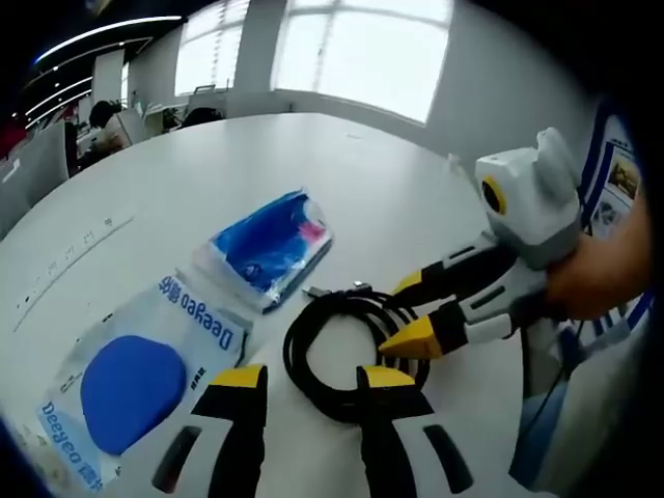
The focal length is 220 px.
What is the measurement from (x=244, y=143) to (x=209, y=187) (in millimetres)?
268

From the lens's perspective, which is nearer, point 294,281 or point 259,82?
point 294,281

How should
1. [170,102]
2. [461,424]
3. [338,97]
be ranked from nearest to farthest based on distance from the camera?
[461,424] → [338,97] → [170,102]

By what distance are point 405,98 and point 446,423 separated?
2.157 meters

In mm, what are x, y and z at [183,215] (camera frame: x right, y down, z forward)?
(-194, -63, 252)

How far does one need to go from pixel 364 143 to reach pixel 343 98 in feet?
5.171

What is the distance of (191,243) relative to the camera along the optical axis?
0.219m

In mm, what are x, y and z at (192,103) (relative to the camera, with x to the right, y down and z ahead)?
(-1396, -1665, 1552)

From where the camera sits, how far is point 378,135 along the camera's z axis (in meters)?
0.904

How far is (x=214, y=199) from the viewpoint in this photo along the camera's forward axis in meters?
0.287

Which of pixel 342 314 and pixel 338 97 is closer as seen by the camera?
pixel 342 314

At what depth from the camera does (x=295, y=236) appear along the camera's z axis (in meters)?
0.228

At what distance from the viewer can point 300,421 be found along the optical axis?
0.121 meters

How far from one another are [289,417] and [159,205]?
1.083 feet

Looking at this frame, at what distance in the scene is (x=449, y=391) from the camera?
148mm

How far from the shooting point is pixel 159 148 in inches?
17.83

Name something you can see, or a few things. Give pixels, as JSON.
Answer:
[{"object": "blue disc", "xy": [129, 379]}]

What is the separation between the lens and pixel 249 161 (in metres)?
0.403
